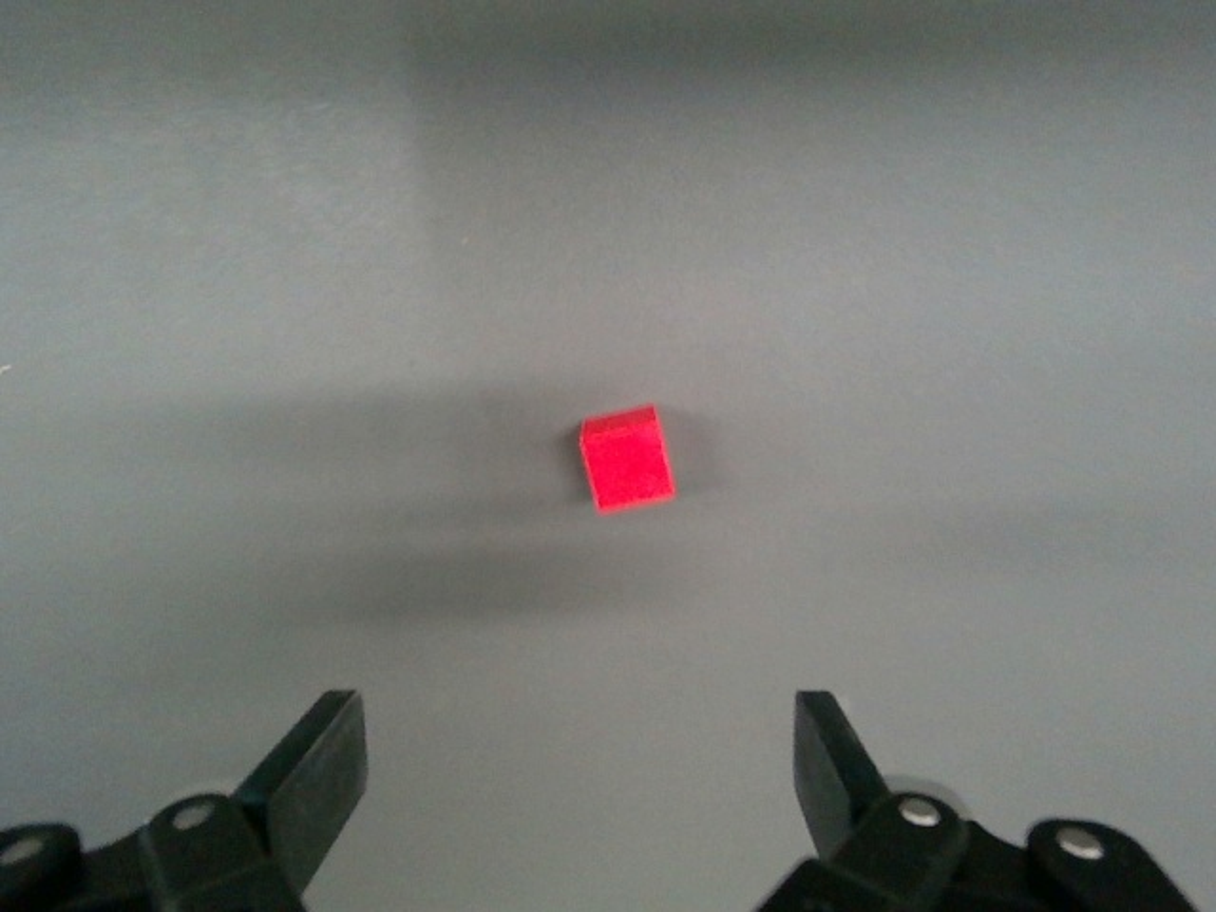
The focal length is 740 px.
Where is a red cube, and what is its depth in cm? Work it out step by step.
Location: (622, 445)
Endpoints: (586, 469), (665, 449)
Size in the image = sqrt((665 - 586)^2 + (469 - 449)^2) = 81 px
Physical size ≈ 3.5 cm
Distance = focal length * physical size / size in the image = 740 * 3.5 / 81 = 32.0 cm
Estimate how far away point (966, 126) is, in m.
0.308
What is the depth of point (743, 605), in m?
0.365
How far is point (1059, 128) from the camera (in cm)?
30.9
